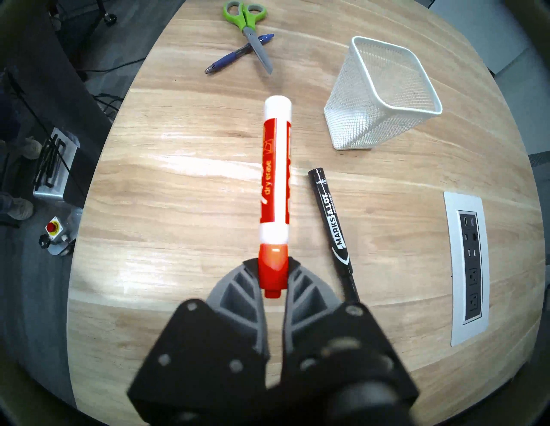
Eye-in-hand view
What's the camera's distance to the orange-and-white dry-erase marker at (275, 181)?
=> 113 millimetres
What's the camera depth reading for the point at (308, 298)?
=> 80 millimetres
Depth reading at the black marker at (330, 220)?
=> 237 millimetres
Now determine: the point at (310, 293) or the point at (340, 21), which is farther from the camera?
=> The point at (340, 21)
